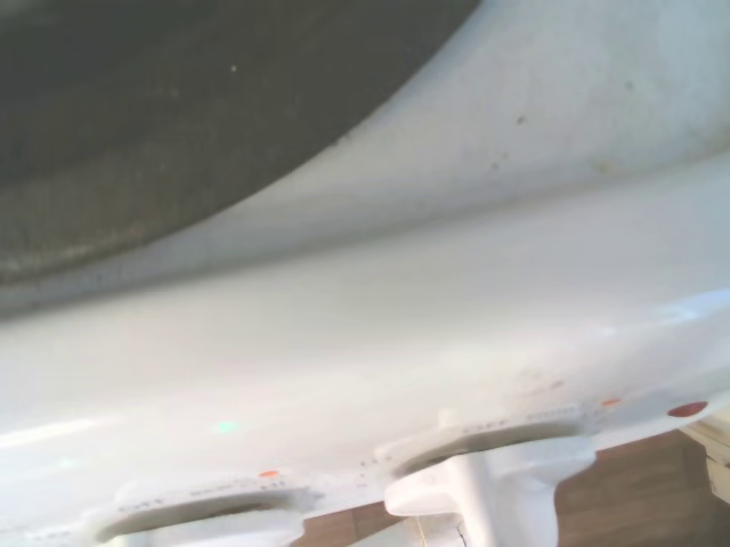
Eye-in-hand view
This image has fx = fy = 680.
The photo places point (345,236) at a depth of 0.11 m.
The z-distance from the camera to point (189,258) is 0.11 m.
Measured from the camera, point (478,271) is 0.11 m away.
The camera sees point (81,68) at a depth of 0.11 m.
